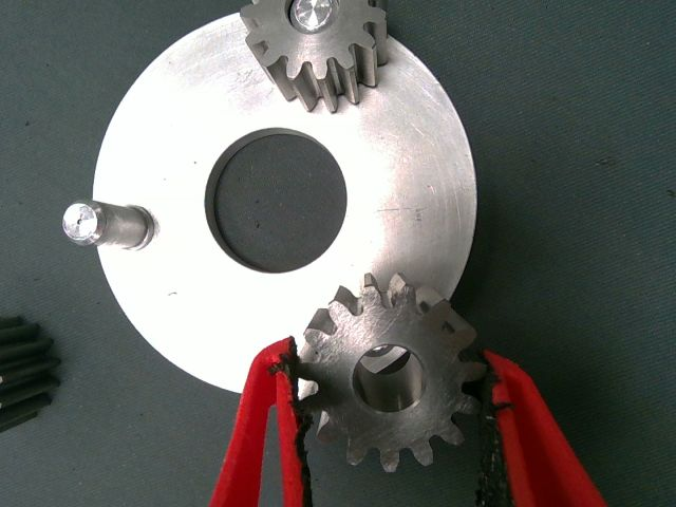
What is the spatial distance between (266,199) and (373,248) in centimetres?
4.2

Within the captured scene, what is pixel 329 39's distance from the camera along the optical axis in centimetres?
11.2

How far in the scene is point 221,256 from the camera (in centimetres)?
14.1

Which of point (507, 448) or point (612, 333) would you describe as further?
point (612, 333)

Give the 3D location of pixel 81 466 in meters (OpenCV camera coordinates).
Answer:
(-0.100, 0.079, 0.154)

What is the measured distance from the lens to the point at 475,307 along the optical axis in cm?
14.1

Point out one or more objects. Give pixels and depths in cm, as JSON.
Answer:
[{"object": "round carrier disc", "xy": [412, 190], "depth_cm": 13.5}]

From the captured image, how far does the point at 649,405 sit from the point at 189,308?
0.160 meters

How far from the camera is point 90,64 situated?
15.3 cm

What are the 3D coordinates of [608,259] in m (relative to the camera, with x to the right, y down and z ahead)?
(0.089, 0.001, 0.138)

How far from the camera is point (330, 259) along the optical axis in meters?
0.138

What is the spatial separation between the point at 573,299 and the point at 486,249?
0.111 ft

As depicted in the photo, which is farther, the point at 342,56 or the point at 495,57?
the point at 495,57

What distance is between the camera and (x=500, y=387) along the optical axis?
77 mm

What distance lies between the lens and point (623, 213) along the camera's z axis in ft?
0.450

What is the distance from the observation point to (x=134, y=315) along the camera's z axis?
0.475ft

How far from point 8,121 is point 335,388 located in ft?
0.542
